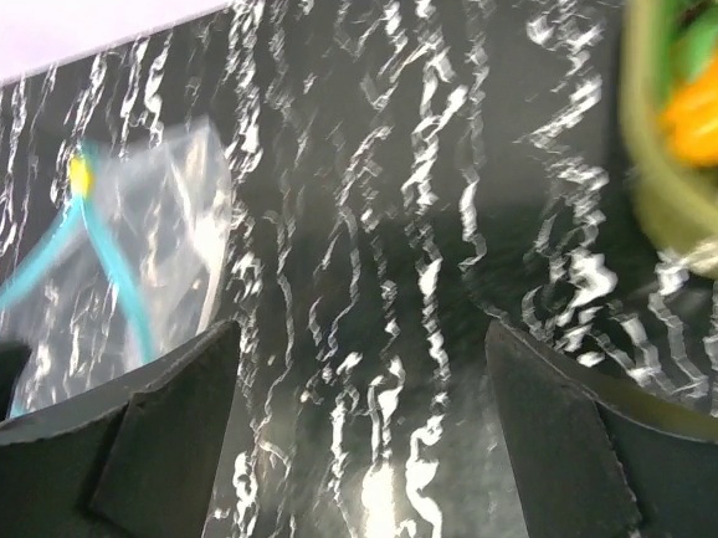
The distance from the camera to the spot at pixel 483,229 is 40.3 cm.
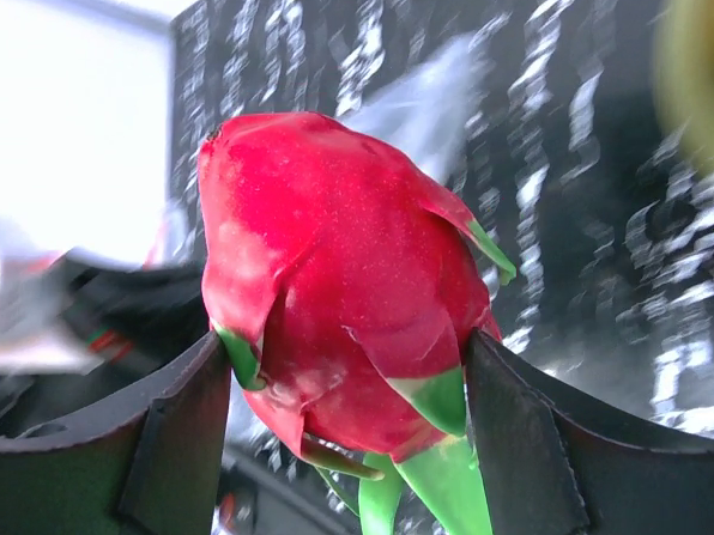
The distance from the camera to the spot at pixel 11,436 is 23.3 cm.
